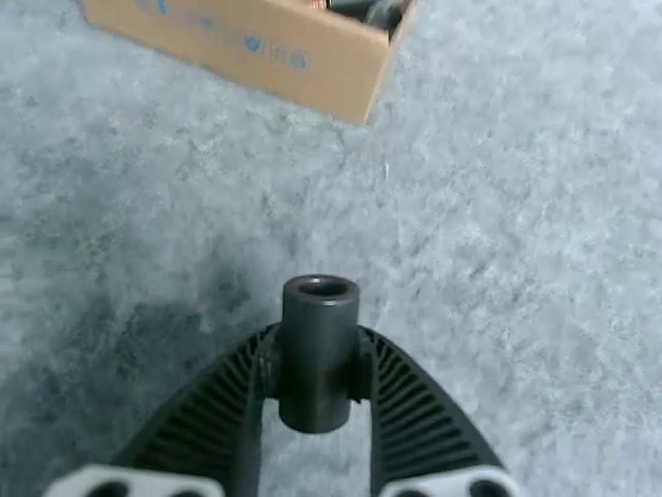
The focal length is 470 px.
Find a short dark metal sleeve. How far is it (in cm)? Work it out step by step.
Location: (321, 362)
Edges: (309, 432), (326, 275)
Span in pixels = √((326 - 309)² + (432 - 275)²) = 158 px
Real span ≈ 3.9 cm
Depth = focal length · real span / span in pixels = 470 · 3.9 / 158 = 11.6 cm
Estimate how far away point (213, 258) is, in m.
0.19
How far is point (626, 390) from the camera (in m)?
0.19
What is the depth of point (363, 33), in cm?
19.2
